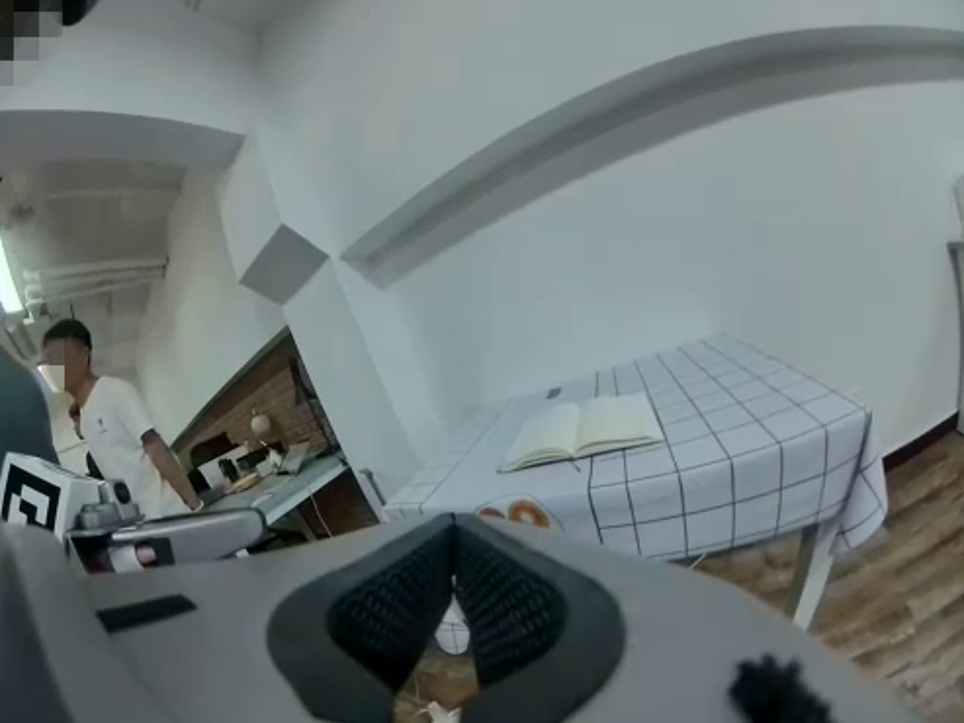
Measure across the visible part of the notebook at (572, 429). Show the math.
True size ≈ 26.9 cm
Edges: (515, 441), (654, 414)
Size in the image = √((654 - 515)² + (441 - 414)²) = 142 px
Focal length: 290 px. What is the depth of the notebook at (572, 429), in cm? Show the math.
Depth = focal length · true size / size in the image = 290 · 26.9 / 142 = 54.9 cm
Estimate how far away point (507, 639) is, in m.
0.067
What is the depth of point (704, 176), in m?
0.598
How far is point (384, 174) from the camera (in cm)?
84.1
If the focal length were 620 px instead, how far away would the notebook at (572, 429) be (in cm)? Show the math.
Depth = focal length · true size / size in the image = 620 · 26.9 / 142 = 117.5 cm
